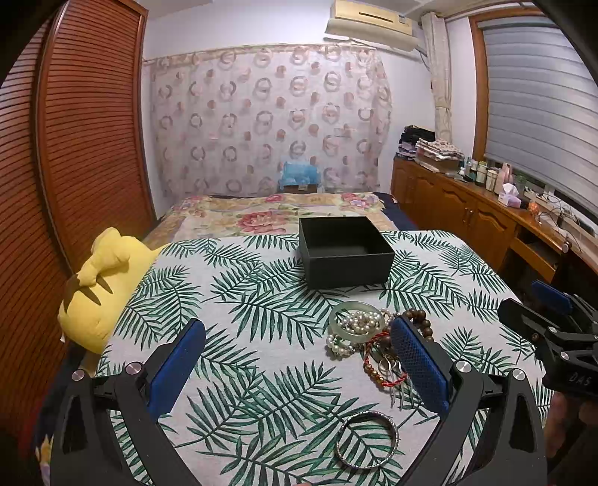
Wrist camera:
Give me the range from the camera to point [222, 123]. ~1.77 m
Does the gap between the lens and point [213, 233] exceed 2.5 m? no
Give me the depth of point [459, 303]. ~0.29 m
